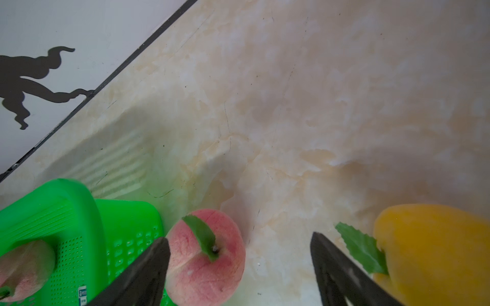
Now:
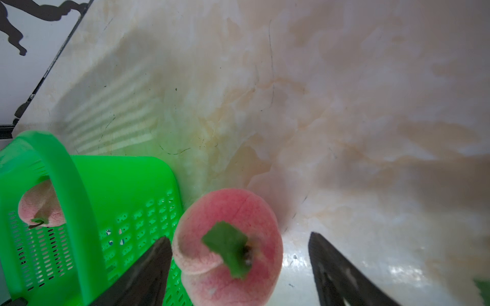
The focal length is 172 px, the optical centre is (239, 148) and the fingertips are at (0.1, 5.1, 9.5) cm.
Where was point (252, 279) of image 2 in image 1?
[219, 265]
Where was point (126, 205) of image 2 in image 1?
[121, 235]
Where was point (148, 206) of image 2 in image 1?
[137, 237]
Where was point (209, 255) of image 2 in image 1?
[188, 248]
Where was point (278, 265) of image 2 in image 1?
[239, 259]
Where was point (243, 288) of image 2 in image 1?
[212, 270]
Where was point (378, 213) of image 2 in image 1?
[302, 211]
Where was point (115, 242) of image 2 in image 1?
[112, 262]
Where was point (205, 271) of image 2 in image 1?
[184, 263]
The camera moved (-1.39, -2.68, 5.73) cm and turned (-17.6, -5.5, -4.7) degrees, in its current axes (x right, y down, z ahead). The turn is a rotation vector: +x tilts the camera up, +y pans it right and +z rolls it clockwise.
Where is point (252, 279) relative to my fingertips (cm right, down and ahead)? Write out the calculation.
In image 1: (219, 265)
Lens distortion: small
With the camera's turn undone = (219, 265) rotated by (17.6, 5.5, 4.7) degrees = (231, 198)
Disparity in y = 198 − 279 = -81 px
Pixels from centre = 198 − 148 = 50 px
Depth = (focal length × move down − pixels from centre × move ahead) ÷ disparity = (172 × (-2.68) − 50 × 5.73) ÷ (-81) = (-460.96 − 286.5) ÷ (-81) = -747.46 ÷ (-81) = 9.2 cm
Right of the camera ≈ 0.7 cm
Down from the camera ≈ 6.6 cm
From the fingertips = (right, down, depth) − fingertips = (0.7, 6.6, 9.2) − (0.1, 5.1, 9.5) = (0.6, 1.5, -0.3) cm
Is that point where the fingertips would close? maybe
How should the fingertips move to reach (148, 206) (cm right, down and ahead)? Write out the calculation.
In image 1: (137, 237)
Lens distortion: small
With the camera's turn undone = (137, 237) rotated by (17.6, 5.5, 4.7) degrees = (162, 168)
Disparity in y = 168 − 206 = -38 px
Pixels from centre = 168 − 148 = 20 px
Depth = (focal length × move down − pixels from centre × move ahead) ÷ disparity = (172 × (-2.68) − 20 × 5.73) ÷ (-38) = (-460.96 − 114.6) ÷ (-38) = -575.56 ÷ (-38) = 15.1 cm
Right of the camera ≈ -8.0 cm
Down from the camera ≈ 4.9 cm
From the fingertips = (right, down, depth) − fingertips = (-8.0, 4.9, 15.1) − (0.1, 5.1, 9.5) = (-8.1, -0.2, 5.6) cm
Is that point where the fingertips would close? no
